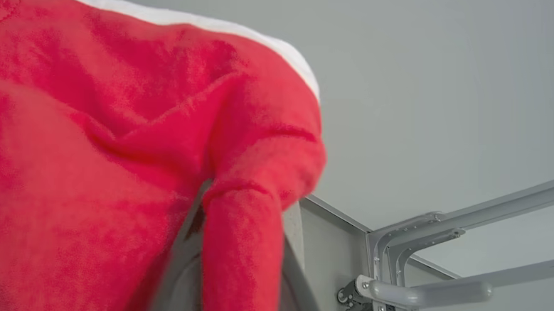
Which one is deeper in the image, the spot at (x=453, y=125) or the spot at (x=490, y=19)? The spot at (x=453, y=125).
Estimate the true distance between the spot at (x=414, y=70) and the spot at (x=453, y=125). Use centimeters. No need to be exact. Around 11cm.
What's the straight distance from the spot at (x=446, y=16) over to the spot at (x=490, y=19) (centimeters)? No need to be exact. Around 5cm.
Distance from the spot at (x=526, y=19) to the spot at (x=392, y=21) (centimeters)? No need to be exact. Around 15cm.
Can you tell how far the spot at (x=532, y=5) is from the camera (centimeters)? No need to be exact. Around 44cm.
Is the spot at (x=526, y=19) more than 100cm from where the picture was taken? No.
